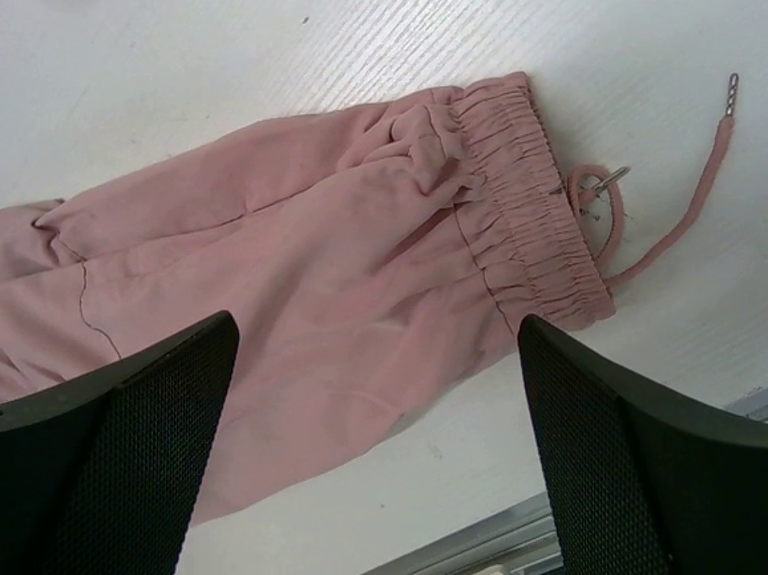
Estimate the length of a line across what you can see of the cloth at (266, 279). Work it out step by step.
Actual span ≈ 20.8 cm
Edge pixels: (219, 140), (330, 467)
Apparent span = √((330 − 219)² + (467 − 140)²) = 345 px
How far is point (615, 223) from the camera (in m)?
0.26
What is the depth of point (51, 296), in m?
0.36
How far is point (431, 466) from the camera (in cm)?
34.3
